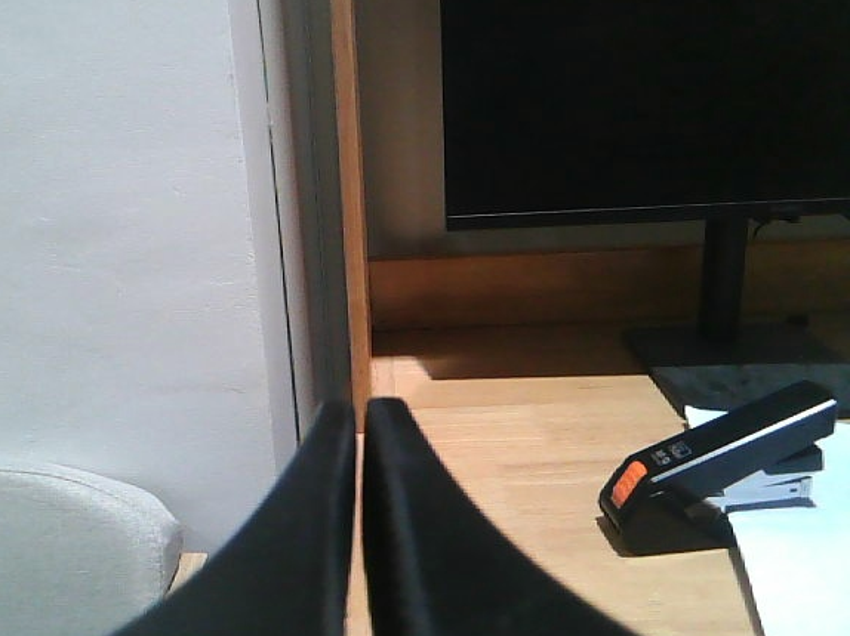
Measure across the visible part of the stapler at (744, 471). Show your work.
Actual span ≈ 13.6 cm
Edges: (614, 528), (821, 439)
Apparent span = √((821 − 614)² + (528 − 439)²) = 225 px
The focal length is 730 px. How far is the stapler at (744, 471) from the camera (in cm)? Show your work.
Distance = focal length × actual span / apparent span = 730 × 13.6 / 225 = 44.1 cm
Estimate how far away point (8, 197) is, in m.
0.540
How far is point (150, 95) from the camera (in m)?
0.511
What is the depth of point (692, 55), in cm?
54.7
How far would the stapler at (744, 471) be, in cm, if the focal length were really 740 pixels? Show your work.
Distance = focal length × actual span / apparent span = 740 × 13.6 / 225 = 44.7 cm
